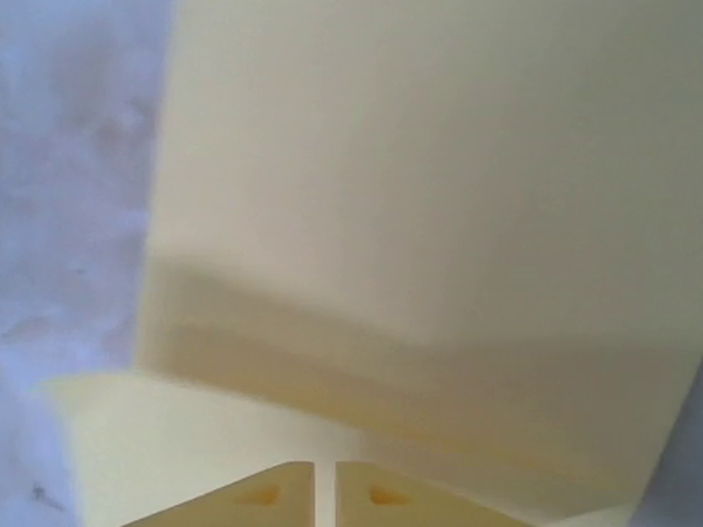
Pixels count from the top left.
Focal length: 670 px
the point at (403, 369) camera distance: 11.1 cm
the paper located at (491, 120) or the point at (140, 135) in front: the paper located at (491, 120)
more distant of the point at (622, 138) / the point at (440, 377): the point at (440, 377)
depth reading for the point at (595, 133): 8.9 cm
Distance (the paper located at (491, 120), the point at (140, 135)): 7.0 cm
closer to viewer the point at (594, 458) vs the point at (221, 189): the point at (594, 458)
